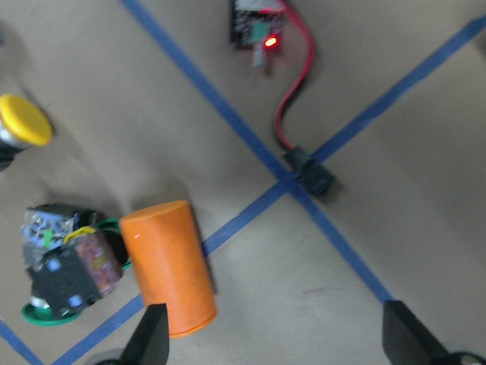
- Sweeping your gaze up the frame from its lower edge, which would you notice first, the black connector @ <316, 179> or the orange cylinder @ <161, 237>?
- the orange cylinder
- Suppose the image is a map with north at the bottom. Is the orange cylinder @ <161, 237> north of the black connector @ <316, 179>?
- yes
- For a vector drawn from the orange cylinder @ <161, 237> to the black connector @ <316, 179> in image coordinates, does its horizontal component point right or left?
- right
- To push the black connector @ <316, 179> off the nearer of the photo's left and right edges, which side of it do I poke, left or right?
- left
